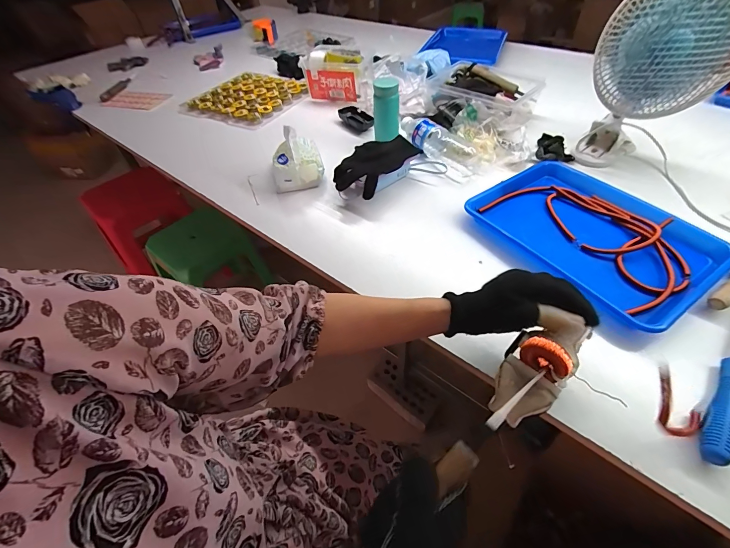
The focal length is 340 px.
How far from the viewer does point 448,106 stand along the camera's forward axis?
795 mm

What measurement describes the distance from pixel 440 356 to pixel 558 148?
612 mm

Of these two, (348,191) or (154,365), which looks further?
(348,191)

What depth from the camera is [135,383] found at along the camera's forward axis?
0.641 ft

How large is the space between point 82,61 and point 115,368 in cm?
183.1

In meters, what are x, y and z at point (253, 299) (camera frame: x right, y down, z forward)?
(-0.104, 0.024, 0.318)

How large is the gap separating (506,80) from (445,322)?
31.69 inches

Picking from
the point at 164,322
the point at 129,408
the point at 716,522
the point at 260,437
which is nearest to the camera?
the point at 129,408

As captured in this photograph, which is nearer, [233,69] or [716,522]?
[716,522]

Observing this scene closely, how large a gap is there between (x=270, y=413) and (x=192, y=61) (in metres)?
1.359

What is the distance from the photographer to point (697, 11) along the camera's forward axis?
0.493 metres

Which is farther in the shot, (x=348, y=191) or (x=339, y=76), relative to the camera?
(x=339, y=76)

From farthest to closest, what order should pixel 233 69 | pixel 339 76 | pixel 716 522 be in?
pixel 233 69, pixel 339 76, pixel 716 522

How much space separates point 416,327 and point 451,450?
0.406 feet

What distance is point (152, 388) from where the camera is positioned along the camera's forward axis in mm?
206

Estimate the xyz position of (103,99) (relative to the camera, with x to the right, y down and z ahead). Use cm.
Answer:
(-80.4, -53.6, 104.7)

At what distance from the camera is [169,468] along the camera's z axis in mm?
205

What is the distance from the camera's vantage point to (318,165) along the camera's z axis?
2.299 ft

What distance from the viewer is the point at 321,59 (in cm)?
96.0

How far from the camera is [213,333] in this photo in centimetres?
25.3

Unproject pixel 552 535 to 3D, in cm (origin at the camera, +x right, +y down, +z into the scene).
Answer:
(41.3, 57.4, 74.9)

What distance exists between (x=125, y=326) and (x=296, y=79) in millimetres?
1146

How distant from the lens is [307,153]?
0.700 m
